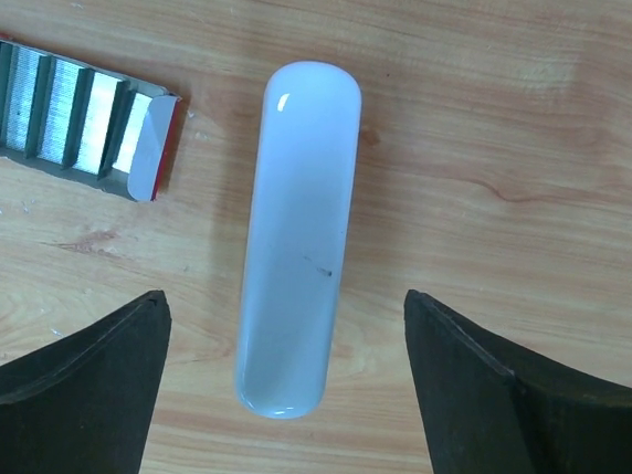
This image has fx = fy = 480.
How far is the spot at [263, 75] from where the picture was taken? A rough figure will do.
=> 16 centimetres
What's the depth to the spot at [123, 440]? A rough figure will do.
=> 10 centimetres
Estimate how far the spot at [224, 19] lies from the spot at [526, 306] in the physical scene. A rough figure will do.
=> 16 centimetres
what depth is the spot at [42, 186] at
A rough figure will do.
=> 17 centimetres
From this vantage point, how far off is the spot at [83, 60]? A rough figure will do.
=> 16 centimetres
